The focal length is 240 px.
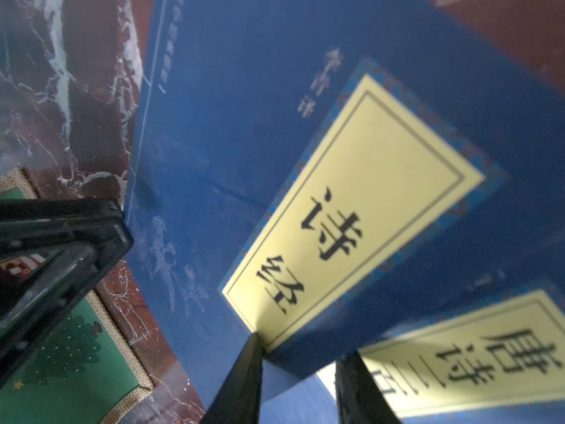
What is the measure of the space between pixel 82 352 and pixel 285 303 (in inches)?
11.18

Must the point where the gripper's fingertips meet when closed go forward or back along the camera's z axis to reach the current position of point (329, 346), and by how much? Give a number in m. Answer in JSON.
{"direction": "back", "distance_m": 0.018}

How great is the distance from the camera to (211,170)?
0.091 m

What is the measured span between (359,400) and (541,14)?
95mm

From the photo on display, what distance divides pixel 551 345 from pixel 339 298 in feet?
0.183

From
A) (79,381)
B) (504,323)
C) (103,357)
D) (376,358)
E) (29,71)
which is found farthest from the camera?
(103,357)

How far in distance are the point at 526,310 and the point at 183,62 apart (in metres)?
0.127

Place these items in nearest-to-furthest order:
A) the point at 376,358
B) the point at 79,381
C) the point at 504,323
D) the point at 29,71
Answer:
the point at 504,323 → the point at 376,358 → the point at 29,71 → the point at 79,381

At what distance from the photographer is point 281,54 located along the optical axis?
2.51 inches

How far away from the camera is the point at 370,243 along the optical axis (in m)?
0.062

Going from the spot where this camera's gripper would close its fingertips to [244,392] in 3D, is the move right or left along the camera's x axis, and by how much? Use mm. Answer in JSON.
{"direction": "left", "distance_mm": 17}

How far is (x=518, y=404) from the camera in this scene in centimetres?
6.8

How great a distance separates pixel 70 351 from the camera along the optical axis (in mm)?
248

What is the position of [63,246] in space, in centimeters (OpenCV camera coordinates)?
(-8.5, 1.2, 9.8)

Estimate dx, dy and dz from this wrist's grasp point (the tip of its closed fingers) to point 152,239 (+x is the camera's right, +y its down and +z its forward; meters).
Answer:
(-0.077, -0.036, 0.038)

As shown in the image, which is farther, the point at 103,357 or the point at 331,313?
the point at 103,357

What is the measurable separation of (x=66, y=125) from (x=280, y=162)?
18.3cm

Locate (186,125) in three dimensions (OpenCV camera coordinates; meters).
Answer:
(-0.037, -0.031, 0.094)

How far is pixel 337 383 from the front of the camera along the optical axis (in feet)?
0.281

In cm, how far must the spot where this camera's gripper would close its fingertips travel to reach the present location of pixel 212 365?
6.0

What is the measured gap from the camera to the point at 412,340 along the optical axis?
0.079m

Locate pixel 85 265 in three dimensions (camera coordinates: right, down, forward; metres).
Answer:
(-0.081, 0.021, 0.104)

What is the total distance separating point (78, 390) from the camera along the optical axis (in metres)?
0.242

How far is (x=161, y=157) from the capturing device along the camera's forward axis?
0.357 ft

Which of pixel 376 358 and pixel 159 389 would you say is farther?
pixel 159 389

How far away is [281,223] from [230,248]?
0.028 metres

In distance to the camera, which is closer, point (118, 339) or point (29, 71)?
point (29, 71)
